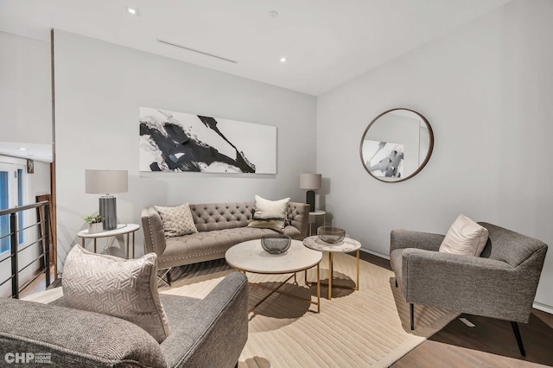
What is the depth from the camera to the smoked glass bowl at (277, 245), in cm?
215.4
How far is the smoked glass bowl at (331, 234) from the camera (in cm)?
236.1
